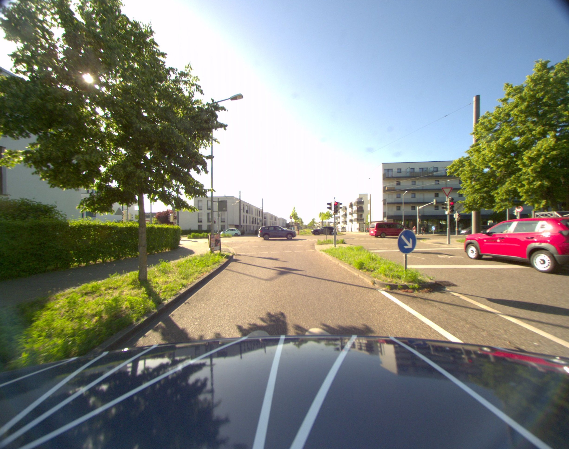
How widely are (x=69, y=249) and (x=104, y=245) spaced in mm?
1302

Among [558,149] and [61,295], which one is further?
[558,149]

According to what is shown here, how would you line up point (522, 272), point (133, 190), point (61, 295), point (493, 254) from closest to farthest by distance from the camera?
point (133, 190)
point (61, 295)
point (522, 272)
point (493, 254)

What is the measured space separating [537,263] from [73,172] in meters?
11.3

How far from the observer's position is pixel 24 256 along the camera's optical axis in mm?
5839

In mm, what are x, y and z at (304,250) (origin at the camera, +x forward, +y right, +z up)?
(13347, 1288, -1675)

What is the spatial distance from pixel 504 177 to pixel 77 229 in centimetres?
2280

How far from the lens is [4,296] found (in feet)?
15.6

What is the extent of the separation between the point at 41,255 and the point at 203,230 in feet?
134

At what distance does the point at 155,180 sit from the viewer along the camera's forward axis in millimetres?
5477

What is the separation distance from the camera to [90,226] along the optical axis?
7.78m

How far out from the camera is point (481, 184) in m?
14.6

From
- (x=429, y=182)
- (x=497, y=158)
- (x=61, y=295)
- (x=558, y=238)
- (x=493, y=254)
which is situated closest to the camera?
(x=61, y=295)

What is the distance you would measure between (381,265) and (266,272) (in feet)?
13.3

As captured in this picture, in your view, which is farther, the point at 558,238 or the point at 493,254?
the point at 493,254

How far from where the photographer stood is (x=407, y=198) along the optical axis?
4866cm

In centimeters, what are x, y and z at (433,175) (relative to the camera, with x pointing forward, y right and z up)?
(4670, 3249, 1069)

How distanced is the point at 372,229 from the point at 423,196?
31738 mm

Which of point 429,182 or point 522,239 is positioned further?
point 429,182

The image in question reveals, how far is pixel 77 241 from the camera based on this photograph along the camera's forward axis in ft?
23.6

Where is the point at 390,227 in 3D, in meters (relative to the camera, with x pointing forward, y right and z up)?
(26.00, 13.00, -0.44)

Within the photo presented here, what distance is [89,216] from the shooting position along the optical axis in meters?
5.41

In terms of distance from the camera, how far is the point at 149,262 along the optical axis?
30.3 feet
